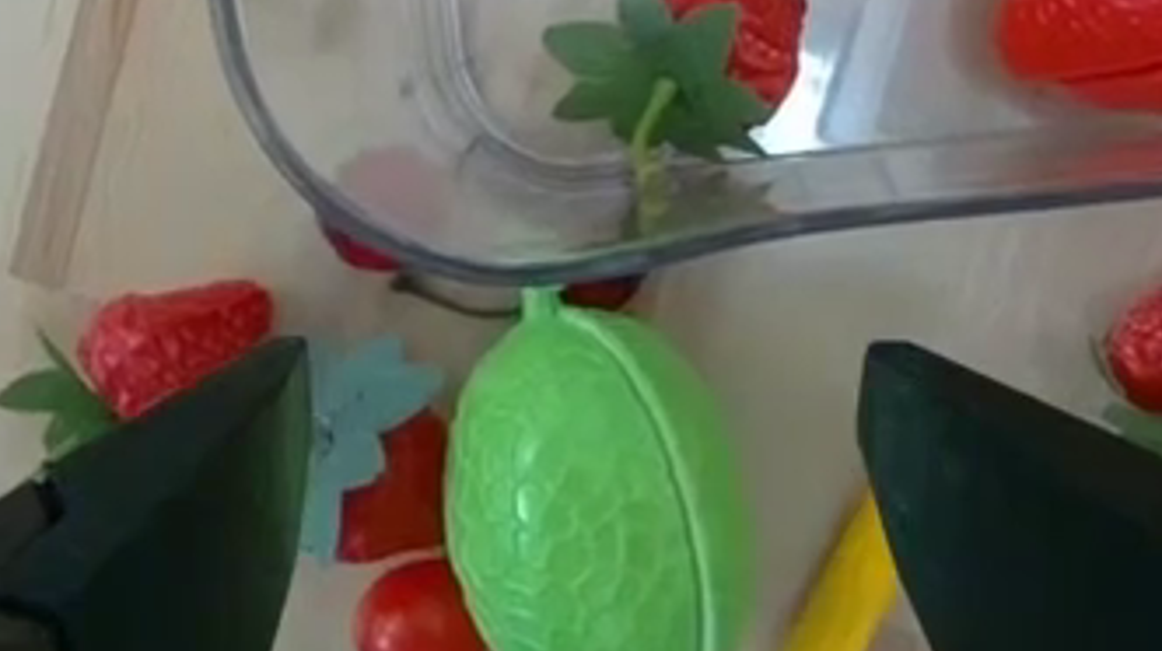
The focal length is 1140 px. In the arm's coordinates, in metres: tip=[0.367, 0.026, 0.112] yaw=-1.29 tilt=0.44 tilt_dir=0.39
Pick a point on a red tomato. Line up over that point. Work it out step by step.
Red tomato: pixel (418, 638)
Spot straight below the gripper: (574, 349)
Gap right in the image ≈ -0.027 m
Gap up in the image ≈ -0.050 m
Image right, in the arm's axes = (cos(yaw), sin(yaw)) = (cos(-1.29), sin(-1.29)) = (0.277, -0.961)
Image up, in the arm's axes = (-sin(yaw), cos(yaw)) = (0.961, 0.277)
Move = gap right × image right + gap up × image up = -0.027 × (0.277, -0.961) + (-0.050) × (0.961, 0.277) = (-0.056, 0.012) m
New position = tip + move = (0.367, 0.026) + (-0.056, 0.012) = (0.311, 0.038) m
Length of the move = √((-0.056)² + 0.012²) = 0.057 m
Lined up before the move (within 0.02 m)? 0.057 ≥ 0.02, so no
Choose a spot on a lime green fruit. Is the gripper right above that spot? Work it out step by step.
Lime green fruit: pixel (596, 516)
Spot straight below the gripper: (574, 349)
Gap right in the image ≈ 0.003 m
Gap up in the image ≈ -0.025 m
Image right, in the arm's axes = (cos(yaw), sin(yaw)) = (cos(-1.29), sin(-1.29)) = (0.277, -0.961)
Image up, in the arm's axes = (-sin(yaw), cos(yaw)) = (0.961, 0.277)
Move = gap right × image right + gap up × image up = 0.003 × (0.277, -0.961) + (-0.025) × (0.961, 0.277) = (-0.023, -0.010) m
New position = tip + move = (0.367, 0.026) + (-0.023, -0.010) = (0.344, 0.016) m
Length of the move = √((-0.023)² + (-0.010)²) = 0.025 m
Lined up (within 0.02 m)? 0.025 ≥ 0.02, so no
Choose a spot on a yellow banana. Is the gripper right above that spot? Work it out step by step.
Yellow banana: pixel (852, 596)
Spot straight below the gripper: (574, 349)
Gap right in the image ≈ 0.050 m
Gap up in the image ≈ -0.046 m
Image right, in the arm's axes = (cos(yaw), sin(yaw)) = (cos(-1.29), sin(-1.29)) = (0.277, -0.961)
Image up, in the arm's axes = (-sin(yaw), cos(yaw)) = (0.961, 0.277)
Move = gap right × image right + gap up × image up = 0.050 × (0.277, -0.961) + (-0.046) × (0.961, 0.277) = (-0.030, -0.061) m
New position = tip + move = (0.367, 0.026) + (-0.030, -0.061) = (0.337, -0.035) m
Length of the move = √((-0.030)² + (-0.061)²) = 0.068 m
Lined up (within 0.02 m)? 0.068 ≥ 0.02, so no
